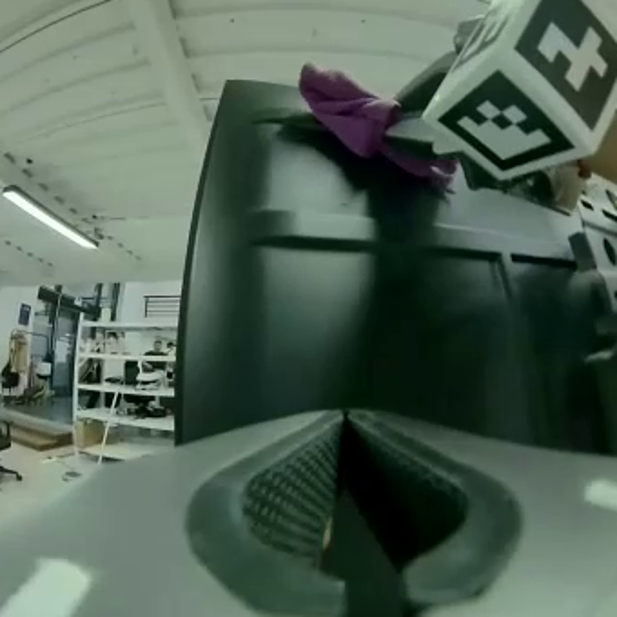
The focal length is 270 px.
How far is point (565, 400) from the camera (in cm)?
21.9
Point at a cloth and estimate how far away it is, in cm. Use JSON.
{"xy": [358, 111], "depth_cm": 23.3}
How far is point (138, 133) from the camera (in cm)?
159.5
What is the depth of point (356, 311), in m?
0.20
